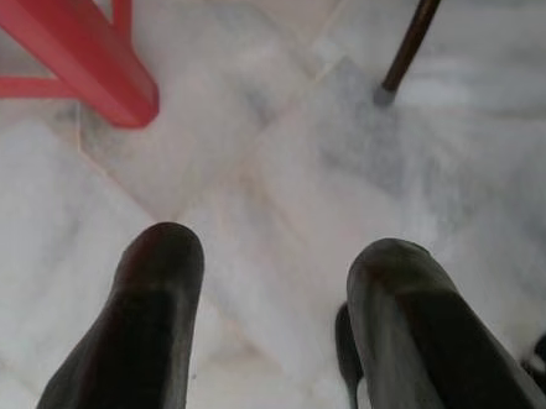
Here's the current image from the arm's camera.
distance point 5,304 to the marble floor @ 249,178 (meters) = 0.376
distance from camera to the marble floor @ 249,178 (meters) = 0.664
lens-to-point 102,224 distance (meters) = 0.661
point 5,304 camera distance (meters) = 0.653
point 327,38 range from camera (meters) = 0.682
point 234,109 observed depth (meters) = 0.675
